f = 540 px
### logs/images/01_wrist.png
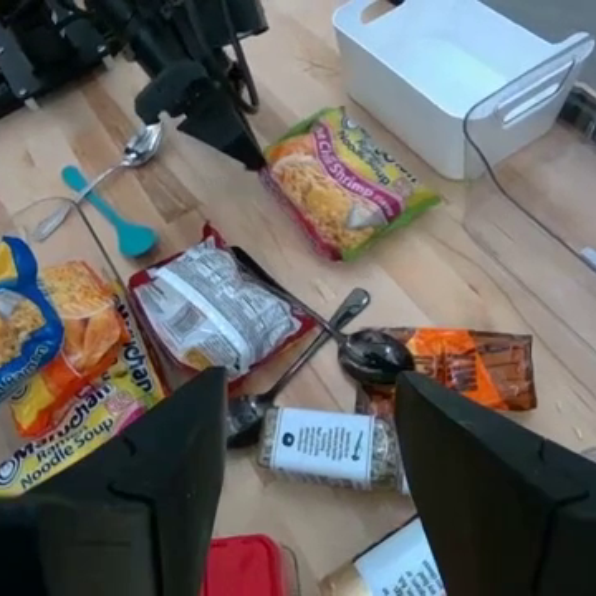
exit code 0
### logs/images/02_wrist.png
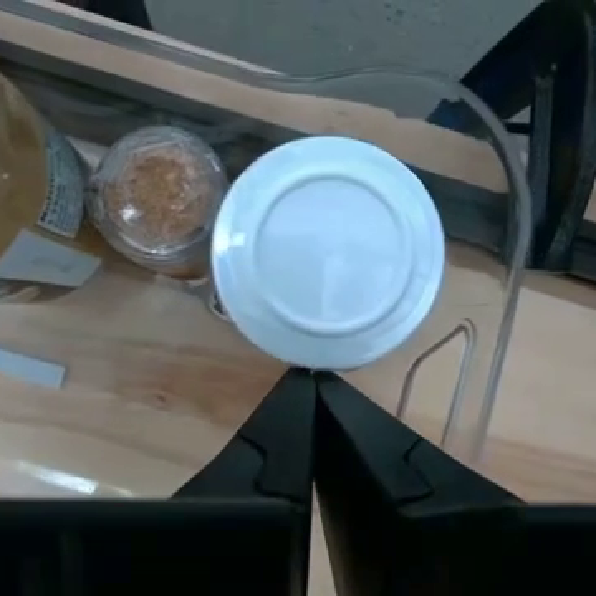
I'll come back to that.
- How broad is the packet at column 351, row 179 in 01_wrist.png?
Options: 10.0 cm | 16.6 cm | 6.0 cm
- 10.0 cm
